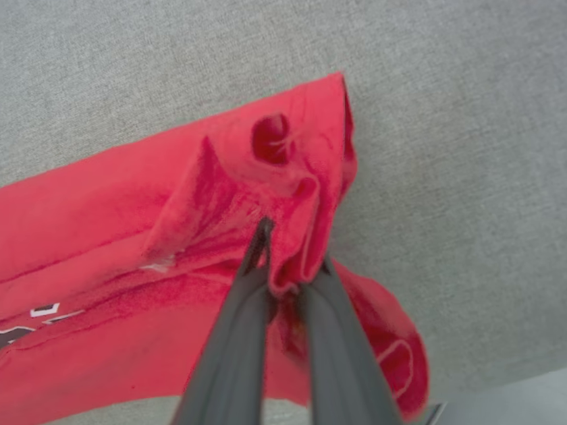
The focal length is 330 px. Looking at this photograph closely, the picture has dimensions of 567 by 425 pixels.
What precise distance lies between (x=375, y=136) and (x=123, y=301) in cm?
14.9

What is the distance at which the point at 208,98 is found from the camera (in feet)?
0.547

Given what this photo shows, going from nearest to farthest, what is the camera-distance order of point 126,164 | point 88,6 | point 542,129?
point 542,129 → point 126,164 → point 88,6

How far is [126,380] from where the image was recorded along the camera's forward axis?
175mm

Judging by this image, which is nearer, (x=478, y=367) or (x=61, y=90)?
(x=478, y=367)

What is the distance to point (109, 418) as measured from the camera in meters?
0.181

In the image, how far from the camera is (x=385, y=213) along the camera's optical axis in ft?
0.497

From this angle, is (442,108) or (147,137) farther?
(147,137)

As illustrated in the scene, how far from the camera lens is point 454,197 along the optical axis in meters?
0.147

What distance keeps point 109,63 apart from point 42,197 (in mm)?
82

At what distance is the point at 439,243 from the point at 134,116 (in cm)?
16.5

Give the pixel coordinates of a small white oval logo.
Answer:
(395, 365)

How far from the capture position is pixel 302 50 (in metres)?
0.159

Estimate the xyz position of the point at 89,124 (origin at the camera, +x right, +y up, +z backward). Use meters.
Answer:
(-0.107, 0.049, -0.179)

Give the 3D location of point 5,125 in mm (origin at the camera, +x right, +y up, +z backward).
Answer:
(-166, 52, -192)

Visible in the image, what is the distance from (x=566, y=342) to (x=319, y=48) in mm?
173

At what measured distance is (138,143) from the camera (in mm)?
170

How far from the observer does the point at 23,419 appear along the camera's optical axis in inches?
7.24
